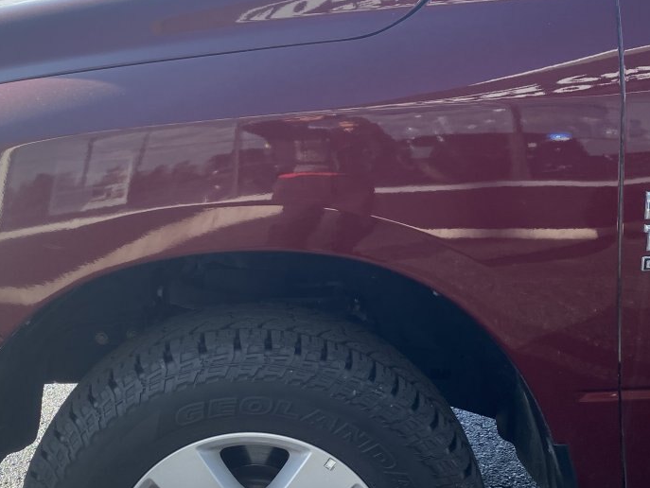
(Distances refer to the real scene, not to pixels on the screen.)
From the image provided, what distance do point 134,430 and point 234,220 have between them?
0.44m

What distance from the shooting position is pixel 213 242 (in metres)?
1.76

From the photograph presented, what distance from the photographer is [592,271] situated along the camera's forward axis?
1790 mm

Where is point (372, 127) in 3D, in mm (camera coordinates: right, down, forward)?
(81, -202, 1742)

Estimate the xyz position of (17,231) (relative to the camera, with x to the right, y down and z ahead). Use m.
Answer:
(-0.55, -0.02, 1.74)

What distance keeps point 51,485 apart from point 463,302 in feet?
2.78

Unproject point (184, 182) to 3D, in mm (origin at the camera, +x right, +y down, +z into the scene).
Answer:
(-247, -108, 1735)

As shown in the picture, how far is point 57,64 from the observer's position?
1816mm

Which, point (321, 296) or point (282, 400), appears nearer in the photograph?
point (282, 400)

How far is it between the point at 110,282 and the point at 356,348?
1.64 feet

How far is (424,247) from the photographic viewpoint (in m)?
1.77

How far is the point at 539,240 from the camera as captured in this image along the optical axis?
178 cm

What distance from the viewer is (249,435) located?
72.9 inches

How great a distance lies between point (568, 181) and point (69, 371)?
3.90 feet

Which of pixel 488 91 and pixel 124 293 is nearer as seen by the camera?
pixel 488 91

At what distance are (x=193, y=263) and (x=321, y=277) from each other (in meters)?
0.27

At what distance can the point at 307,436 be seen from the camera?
6.07 ft

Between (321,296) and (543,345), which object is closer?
(543,345)

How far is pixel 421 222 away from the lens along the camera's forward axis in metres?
1.76

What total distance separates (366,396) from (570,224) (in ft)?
1.58

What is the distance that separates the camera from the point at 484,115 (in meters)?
1.75
